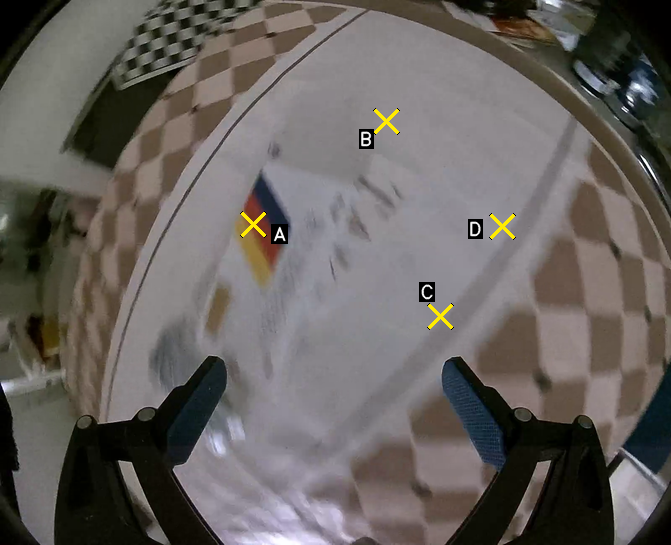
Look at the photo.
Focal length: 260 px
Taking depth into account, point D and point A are 20 cm apart.
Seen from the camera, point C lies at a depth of 17 cm.
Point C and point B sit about 16 cm from each other.
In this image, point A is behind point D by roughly 4 cm.
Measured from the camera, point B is 18 cm away.
